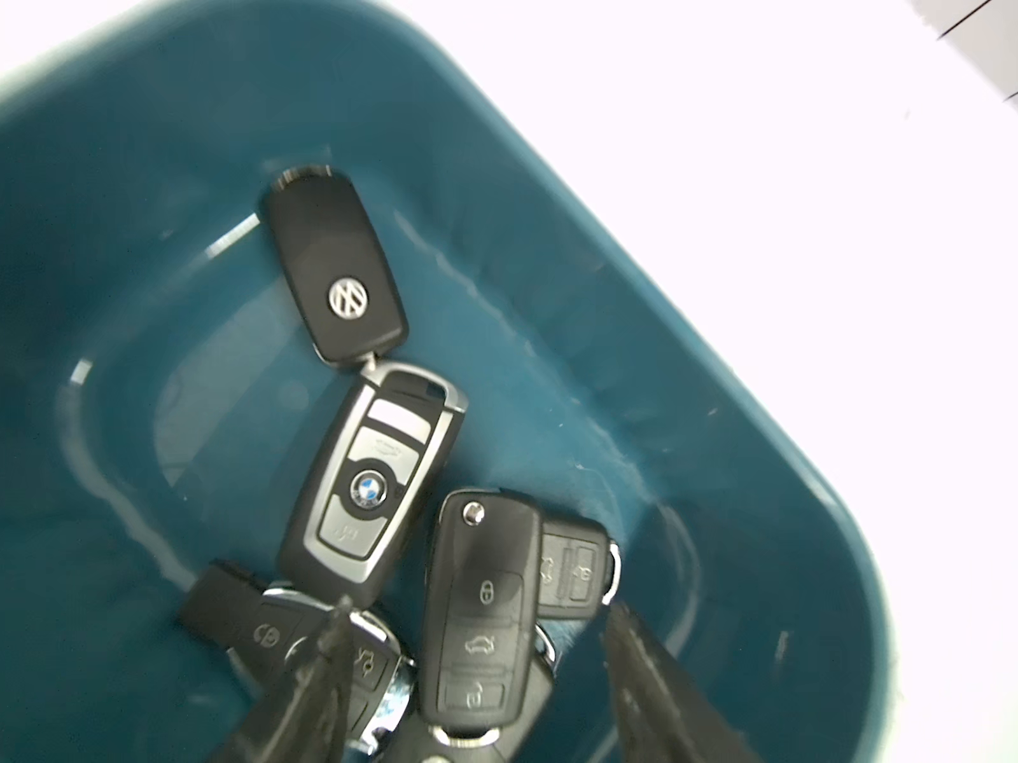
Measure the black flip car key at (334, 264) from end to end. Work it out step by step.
Physical size ≈ 6.4 cm
Edges: (296, 169), (370, 354)
Size in pixels = sqrt((370 - 296)^2 + (354 - 169)^2) = 199 px
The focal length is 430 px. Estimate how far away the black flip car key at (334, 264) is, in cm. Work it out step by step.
Depth = focal length * physical size / size in pixels = 430 * 6.4 / 199 = 13.8 cm
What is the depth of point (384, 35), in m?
0.115
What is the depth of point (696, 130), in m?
0.204
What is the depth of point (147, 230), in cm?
13.4
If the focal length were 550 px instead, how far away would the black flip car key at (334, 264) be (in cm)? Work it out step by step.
Depth = focal length * physical size / size in pixels = 550 * 6.4 / 199 = 17.7 cm
